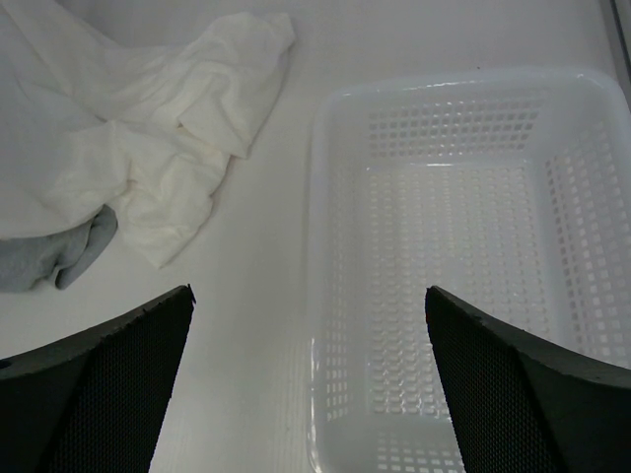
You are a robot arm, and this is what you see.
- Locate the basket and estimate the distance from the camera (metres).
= (325, 246), 0.33 meters
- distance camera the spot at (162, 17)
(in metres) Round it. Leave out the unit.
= 0.58
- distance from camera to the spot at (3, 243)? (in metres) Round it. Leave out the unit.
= 0.46
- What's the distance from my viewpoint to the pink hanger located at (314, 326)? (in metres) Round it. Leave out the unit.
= not found
